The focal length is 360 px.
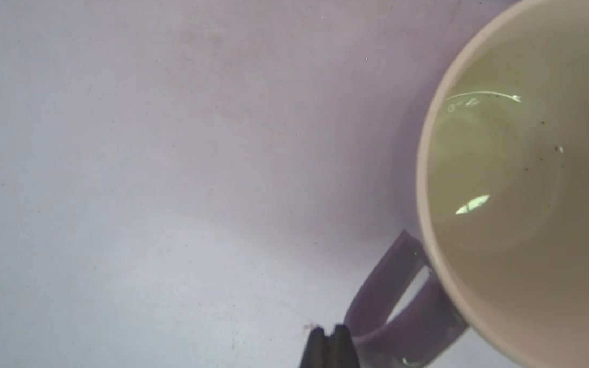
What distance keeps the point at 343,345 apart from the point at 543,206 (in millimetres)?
116

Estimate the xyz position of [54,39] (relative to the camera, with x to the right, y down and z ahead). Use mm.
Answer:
(-117, -68, 185)

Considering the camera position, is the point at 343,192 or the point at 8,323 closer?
the point at 343,192

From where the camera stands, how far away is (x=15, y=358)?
19.8cm

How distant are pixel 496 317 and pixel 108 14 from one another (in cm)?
19.9

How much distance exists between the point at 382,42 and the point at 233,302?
13.4cm

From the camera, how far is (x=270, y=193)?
17.5 cm

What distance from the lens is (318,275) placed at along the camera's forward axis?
0.174m

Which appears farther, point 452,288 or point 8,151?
point 8,151

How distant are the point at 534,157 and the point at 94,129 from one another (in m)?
0.204

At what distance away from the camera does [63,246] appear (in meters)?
0.191

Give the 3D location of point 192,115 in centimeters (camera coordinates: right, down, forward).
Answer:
(-4.8, -3.2, 17.8)

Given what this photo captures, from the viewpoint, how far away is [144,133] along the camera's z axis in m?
0.182

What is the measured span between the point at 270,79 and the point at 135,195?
0.083 m

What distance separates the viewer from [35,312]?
0.195 meters

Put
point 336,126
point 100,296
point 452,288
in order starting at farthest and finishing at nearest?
point 100,296, point 336,126, point 452,288

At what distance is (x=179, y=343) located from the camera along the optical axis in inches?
7.32

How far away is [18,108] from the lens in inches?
7.46

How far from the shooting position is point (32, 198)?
19.2 cm

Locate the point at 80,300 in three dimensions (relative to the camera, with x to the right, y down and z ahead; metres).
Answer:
(-0.100, 0.051, 0.191)

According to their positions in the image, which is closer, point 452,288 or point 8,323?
point 452,288

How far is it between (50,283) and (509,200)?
217 millimetres

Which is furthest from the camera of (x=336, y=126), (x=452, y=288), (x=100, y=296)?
(x=100, y=296)
